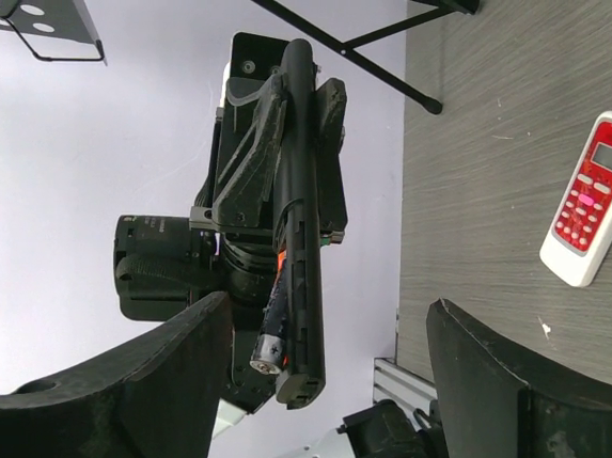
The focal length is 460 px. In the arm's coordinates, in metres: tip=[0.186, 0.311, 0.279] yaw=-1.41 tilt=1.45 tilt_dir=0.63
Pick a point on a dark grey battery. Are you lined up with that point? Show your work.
Dark grey battery: at (267, 358)
Where the gripper would land if lowered straight down: (328, 309)
Gap right in the picture ≈ 0.004 m
Gap up in the picture ≈ -0.016 m
Picture right, in the arm's axes = (cos(yaw), sin(yaw)) = (cos(-1.41), sin(-1.41)) = (0.160, -0.987)
Picture up, in the arm's axes = (-sin(yaw), cos(yaw)) = (0.987, 0.160)
Move = gap right × picture right + gap up × picture up = 0.004 × (0.160, -0.987) + (-0.016) × (0.987, 0.160) = (-0.015, -0.007) m
Goal = tip + move = (0.186, 0.311) + (-0.015, -0.007) = (0.171, 0.304) m
Length of the move = √((-0.015)² + (-0.007)²) = 0.017 m
Lined up (within 0.02 m)? 0.017 < 0.02, so yes
